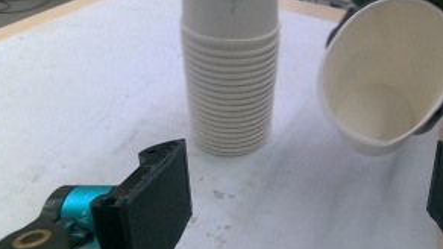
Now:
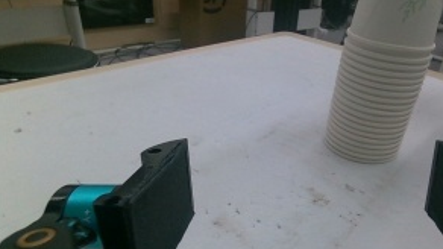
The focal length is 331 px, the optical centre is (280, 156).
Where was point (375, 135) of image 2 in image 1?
[238, 130]
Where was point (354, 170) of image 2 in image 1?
[224, 169]
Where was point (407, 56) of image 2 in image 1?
[248, 49]
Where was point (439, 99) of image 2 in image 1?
[317, 48]
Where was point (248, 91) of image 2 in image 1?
[101, 81]
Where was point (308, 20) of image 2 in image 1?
out of view
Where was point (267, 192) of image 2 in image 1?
hidden
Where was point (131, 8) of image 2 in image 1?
out of view
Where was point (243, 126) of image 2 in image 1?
[97, 136]
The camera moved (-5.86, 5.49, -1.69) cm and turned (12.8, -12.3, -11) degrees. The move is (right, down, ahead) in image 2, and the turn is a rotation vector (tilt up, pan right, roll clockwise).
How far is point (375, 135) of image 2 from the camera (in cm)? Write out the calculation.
In image 1: (238, 130)
Lens distortion: small
With the camera's turn undone = (238, 130) rotated by (-12.8, 12.3, 11) degrees = (308, 203)
Disparity in y = 203 - 135 = 68 px
Pixels from centre = 203 - 156 = 47 px
Depth = (focal length · move down - pixels from centre · move ahead) / disparity = (331 · 5.49 - 47 · (-1.69)) / 68 = (1817.19 - (-79.43)) / 68 = 1896.62 / 68 = 27.9 cm
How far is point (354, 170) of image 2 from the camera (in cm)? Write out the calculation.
In image 1: (224, 169)
Lens distortion: small
With the camera's turn undone = (224, 169) rotated by (-12.8, 12.3, 11) degrees = (286, 240)
Disparity in y = 240 - 170 = 70 px
Pixels from centre = 240 - 156 = 84 px
Depth = (focal length · move down - pixels from centre · move ahead) / disparity = (331 · 5.49 - 84 · (-1.69)) / 70 = (1817.19 - (-141.96)) / 70 = 1959.15 / 70 = 28.0 cm
